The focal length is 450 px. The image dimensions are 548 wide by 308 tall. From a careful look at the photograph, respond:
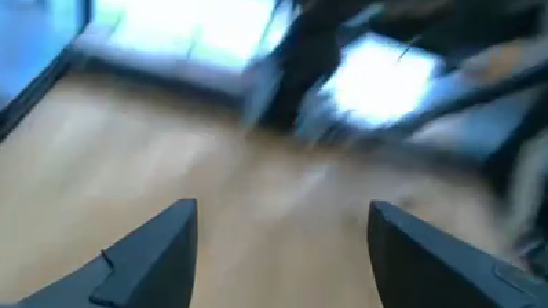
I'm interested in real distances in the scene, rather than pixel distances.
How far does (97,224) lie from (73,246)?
38 millimetres

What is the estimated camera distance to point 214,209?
22.36 inches

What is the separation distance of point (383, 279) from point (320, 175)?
0.579 m

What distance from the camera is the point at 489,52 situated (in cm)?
34.4

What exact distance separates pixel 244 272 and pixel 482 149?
1.659ft

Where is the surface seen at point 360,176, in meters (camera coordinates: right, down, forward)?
(0.130, 0.034, 0.693)

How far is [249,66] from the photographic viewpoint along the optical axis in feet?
2.699

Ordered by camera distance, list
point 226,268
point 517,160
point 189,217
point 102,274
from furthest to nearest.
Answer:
point 517,160
point 226,268
point 189,217
point 102,274

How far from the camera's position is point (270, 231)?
565mm

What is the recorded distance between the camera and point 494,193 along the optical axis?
0.742m

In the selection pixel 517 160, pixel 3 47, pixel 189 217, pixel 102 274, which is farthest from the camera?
pixel 3 47

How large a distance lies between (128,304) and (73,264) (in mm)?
453

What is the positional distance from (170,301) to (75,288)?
22 millimetres

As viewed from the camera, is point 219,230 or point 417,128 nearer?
point 219,230

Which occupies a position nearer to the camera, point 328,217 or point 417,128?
point 328,217

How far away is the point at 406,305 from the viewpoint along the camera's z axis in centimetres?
8.5

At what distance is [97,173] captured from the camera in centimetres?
55.9

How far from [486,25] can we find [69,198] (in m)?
0.465

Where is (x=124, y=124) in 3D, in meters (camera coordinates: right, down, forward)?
(-0.222, -0.044, 0.645)

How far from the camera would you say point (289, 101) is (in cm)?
68.6

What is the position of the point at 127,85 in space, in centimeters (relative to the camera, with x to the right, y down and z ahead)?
(-24.3, -11.3, 71.7)

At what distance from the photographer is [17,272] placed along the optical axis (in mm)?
433
